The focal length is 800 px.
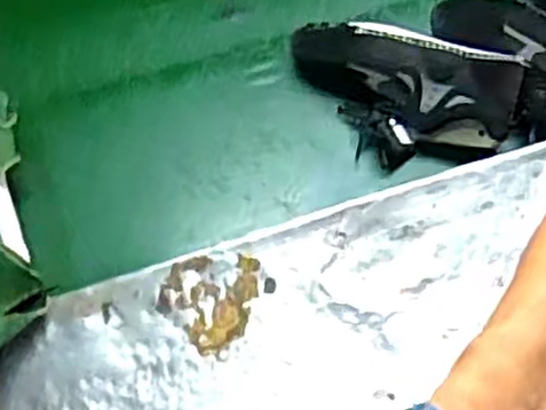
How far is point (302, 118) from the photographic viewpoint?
0.997m

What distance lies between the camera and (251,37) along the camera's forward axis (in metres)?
1.058

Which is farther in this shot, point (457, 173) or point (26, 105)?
point (26, 105)

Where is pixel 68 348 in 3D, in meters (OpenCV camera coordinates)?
(-0.208, 0.146, 0.862)

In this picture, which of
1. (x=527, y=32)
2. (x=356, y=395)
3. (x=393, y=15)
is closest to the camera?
(x=356, y=395)

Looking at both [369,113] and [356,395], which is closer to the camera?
[356,395]

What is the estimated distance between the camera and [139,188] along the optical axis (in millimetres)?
980

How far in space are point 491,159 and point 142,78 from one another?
45.0cm

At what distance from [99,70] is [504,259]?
0.550 metres

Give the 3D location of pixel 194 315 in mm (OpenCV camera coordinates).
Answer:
(-81, 115, 864)

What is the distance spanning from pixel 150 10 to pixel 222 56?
11.7 centimetres

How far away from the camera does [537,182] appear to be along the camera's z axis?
884 millimetres

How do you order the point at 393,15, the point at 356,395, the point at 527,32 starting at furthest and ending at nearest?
the point at 393,15 → the point at 527,32 → the point at 356,395

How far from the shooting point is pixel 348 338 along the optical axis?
0.855 meters

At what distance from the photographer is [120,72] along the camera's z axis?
1033mm

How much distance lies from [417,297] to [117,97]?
449 mm

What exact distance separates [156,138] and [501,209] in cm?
42.8

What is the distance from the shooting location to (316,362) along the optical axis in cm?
84.7

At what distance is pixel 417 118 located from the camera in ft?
3.077

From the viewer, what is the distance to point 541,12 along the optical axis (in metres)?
0.939

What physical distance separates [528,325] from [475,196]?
1.634 ft

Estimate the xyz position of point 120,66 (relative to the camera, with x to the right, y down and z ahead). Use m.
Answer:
(-0.191, -0.176, 1.033)
